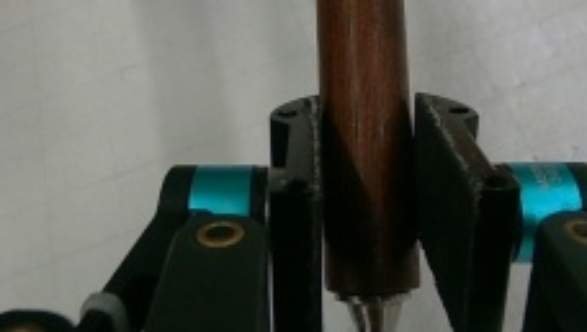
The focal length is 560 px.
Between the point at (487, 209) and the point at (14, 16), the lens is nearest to the point at (487, 209).
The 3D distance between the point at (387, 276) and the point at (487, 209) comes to 0.025 meters.
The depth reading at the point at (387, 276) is 0.090 meters.
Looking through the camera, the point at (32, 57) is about 0.208 meters away.
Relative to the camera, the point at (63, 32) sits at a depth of 0.211 meters.
